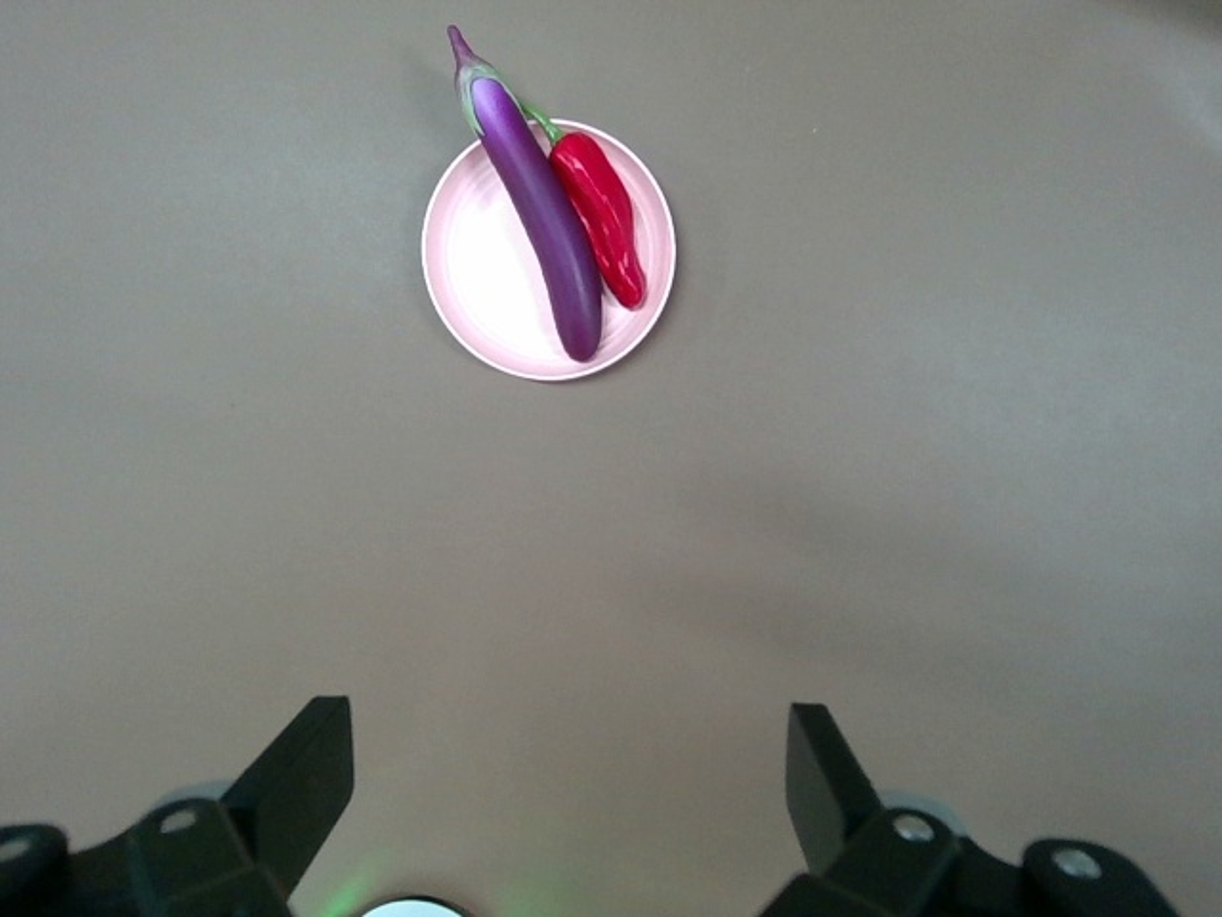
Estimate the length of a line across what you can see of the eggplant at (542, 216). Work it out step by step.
Actual size: about 23.0 cm
Edge pixels: (475, 55), (597, 345)
Size in pixels = sqrt((597 - 475)^2 + (345 - 55)^2) = 315 px
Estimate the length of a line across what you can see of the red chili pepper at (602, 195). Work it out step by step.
Actual size: about 4.0 cm
Edge pixels: (575, 209), (623, 186)
Size in pixels = sqrt((623 - 575)^2 + (209 - 186)^2) = 53 px
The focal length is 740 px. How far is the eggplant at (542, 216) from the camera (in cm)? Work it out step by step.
Distance from the camera = focal length * actual size / size in pixels = 740 * 23.0 / 315 = 54.0 cm
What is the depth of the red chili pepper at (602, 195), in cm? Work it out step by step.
Distance from the camera = focal length * actual size / size in pixels = 740 * 4.0 / 53 = 55.8 cm
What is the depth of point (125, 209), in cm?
59.7
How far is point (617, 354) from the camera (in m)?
0.596
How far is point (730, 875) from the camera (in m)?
0.694
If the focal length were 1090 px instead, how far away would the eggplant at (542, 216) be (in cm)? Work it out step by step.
Distance from the camera = focal length * actual size / size in pixels = 1090 * 23.0 / 315 = 79.6 cm
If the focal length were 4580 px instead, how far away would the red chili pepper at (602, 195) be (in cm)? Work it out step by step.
Distance from the camera = focal length * actual size / size in pixels = 4580 * 4.0 / 53 = 345.7 cm
